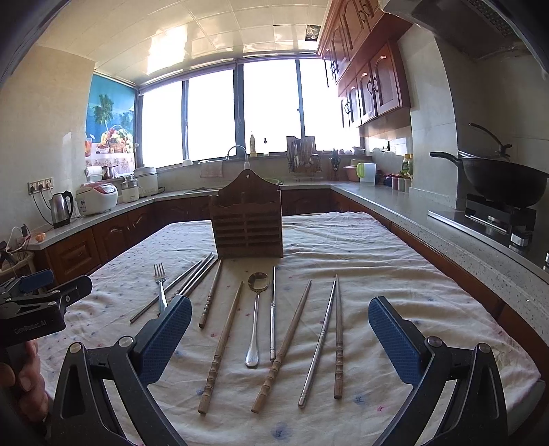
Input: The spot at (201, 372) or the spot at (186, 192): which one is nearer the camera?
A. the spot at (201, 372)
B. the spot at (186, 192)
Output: A. the spot at (201, 372)
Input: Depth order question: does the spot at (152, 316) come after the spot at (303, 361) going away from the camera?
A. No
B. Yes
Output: B. Yes
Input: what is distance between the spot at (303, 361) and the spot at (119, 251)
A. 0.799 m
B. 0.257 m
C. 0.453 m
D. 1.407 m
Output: D. 1.407 m
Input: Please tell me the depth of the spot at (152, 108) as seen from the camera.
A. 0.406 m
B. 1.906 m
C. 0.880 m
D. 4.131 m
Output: B. 1.906 m
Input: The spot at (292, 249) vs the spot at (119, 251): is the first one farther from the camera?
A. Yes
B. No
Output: B. No
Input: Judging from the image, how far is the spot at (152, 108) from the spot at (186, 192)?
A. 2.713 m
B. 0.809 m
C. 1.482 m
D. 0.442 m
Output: C. 1.482 m
